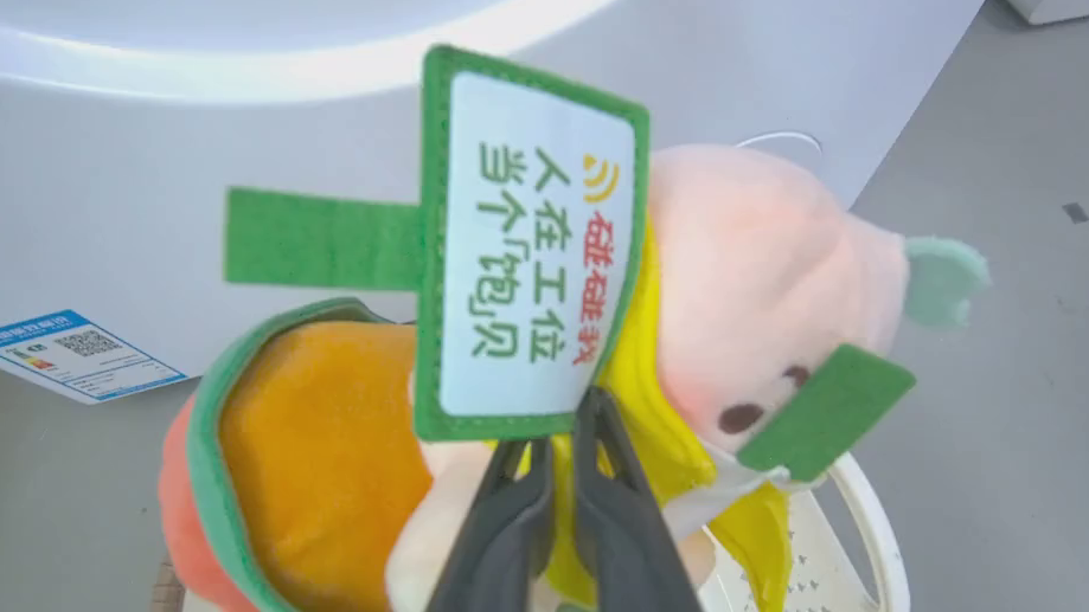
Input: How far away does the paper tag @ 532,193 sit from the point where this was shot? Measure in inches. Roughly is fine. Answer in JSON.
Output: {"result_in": 3}
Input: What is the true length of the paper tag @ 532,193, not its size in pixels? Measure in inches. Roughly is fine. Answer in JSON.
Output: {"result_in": 2}
